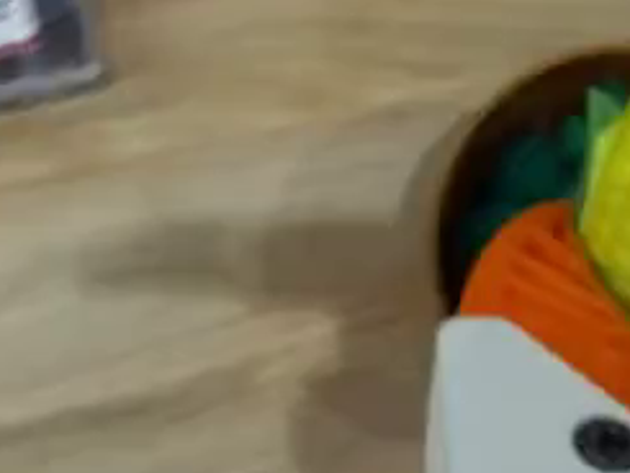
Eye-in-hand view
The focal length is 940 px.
does the bucket at (482, 188) exceed 30 in in distance from the camera
Answer yes or no.
No
Along the viewing direction, how far away is the point at (374, 253)?
15.7 in
Distance of the point at (135, 78) from the lens?
16.5 in
distance camera the point at (29, 240)
15.7 in
